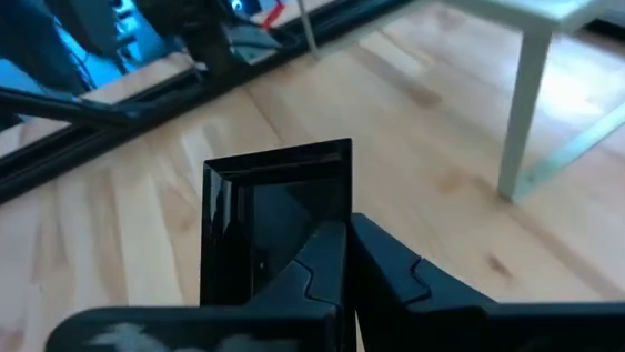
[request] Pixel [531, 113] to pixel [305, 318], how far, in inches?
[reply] 8.8 inches.
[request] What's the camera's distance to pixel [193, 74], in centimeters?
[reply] 49.2 centimeters.
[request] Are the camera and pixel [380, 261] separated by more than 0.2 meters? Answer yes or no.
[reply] No.
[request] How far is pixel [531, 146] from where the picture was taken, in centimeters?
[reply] 30.7 centimeters.
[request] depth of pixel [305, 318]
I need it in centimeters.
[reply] 3.5 centimeters.
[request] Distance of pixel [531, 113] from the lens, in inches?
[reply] 8.3 inches.
